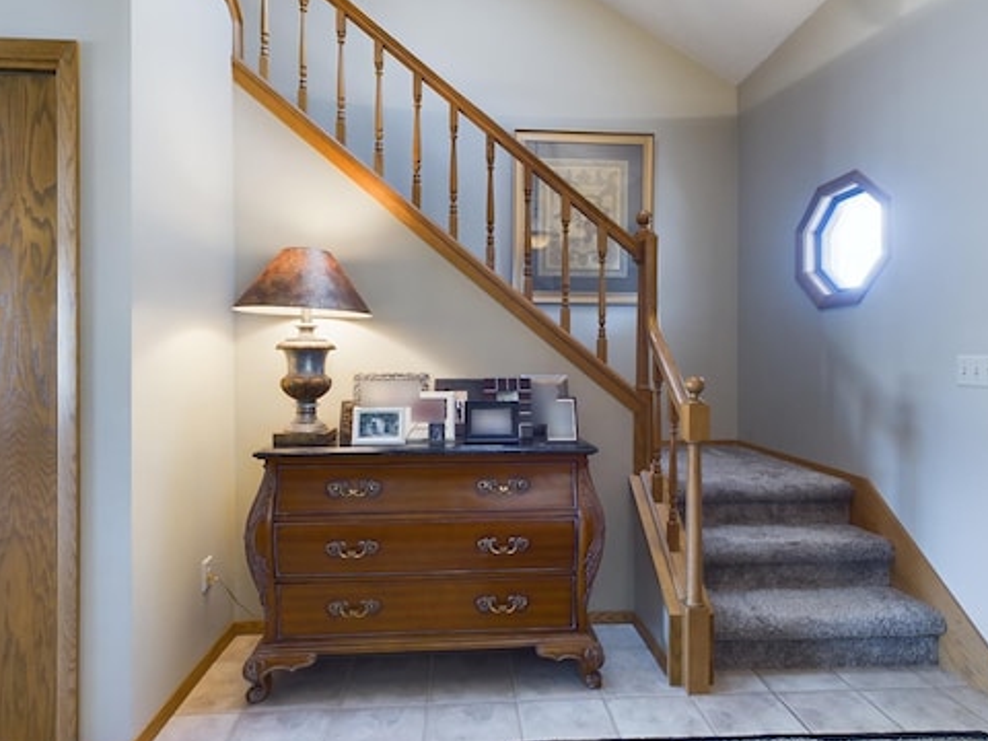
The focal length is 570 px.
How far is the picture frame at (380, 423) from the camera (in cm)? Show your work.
Opposite edges: (351, 425), (409, 426)
True size ≈ 22.2 cm
Size in the image = √((409 - 351)² + (426 - 425)²) = 58 px
Distance from the camera = focal length · true size / size in the image = 570 · 22.2 / 58 = 218.2 cm
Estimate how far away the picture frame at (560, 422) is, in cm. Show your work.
Opposite edges: (562, 397), (562, 442)
True size ≈ 18.2 cm
Size in the image = 442 - 397 = 45 px
Distance from the camera = focal length · true size / size in the image = 570 · 18.2 / 45 = 230.5 cm
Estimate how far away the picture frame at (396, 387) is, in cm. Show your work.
Opposite edges: (353, 389), (427, 389)
True size ≈ 30.7 cm
Size in the image = 427 - 353 = 74 px
Distance from the camera = focal length · true size / size in the image = 570 · 30.7 / 74 = 236.5 cm
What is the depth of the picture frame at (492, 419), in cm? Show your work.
Opposite edges: (464, 422), (519, 422)
True size ≈ 21.3 cm
Size in the image = 519 - 464 = 55 px
Distance from the camera = focal length · true size / size in the image = 570 · 21.3 / 55 = 220.7 cm
